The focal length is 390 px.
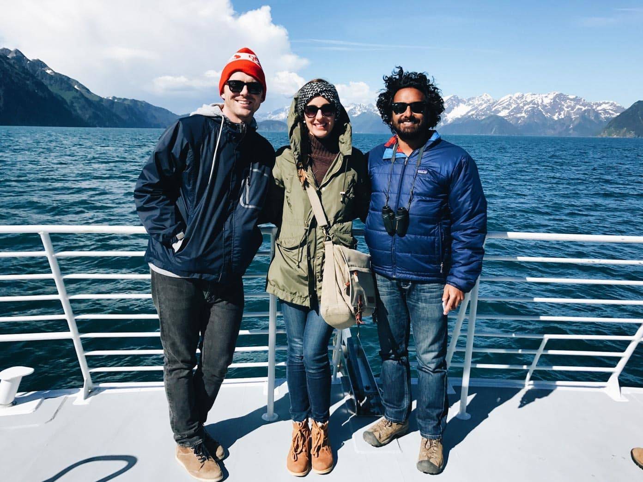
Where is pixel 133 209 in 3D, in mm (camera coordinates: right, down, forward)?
(-9437, -1586, 19375)

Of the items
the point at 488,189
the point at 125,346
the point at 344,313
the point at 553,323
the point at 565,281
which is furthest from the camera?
the point at 488,189

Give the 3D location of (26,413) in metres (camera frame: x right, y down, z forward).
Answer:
(-2.17, 1.27, 2.84)

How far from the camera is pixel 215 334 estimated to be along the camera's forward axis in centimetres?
240

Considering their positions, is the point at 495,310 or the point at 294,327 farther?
the point at 495,310

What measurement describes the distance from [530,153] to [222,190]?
3372 inches

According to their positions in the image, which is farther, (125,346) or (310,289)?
(125,346)

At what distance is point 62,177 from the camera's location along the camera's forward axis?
28016mm

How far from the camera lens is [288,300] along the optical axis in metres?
2.33

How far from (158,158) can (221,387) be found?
213 cm

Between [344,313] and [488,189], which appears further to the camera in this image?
[488,189]

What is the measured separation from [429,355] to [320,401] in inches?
30.1

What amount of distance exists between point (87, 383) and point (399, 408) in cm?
240

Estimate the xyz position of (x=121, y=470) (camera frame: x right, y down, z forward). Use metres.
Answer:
(-1.24, 1.43, 2.40)

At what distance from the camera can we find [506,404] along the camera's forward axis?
3.21 meters

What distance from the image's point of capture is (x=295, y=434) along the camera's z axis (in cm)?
250

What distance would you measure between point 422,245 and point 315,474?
159cm

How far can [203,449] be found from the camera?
244 cm

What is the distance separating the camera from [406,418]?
108 inches

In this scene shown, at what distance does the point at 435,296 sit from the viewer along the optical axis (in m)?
2.40

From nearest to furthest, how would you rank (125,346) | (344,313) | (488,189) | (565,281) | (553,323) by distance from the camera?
(344,313) < (565,281) < (125,346) < (553,323) < (488,189)

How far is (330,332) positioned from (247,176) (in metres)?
1.06

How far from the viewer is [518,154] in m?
72.0
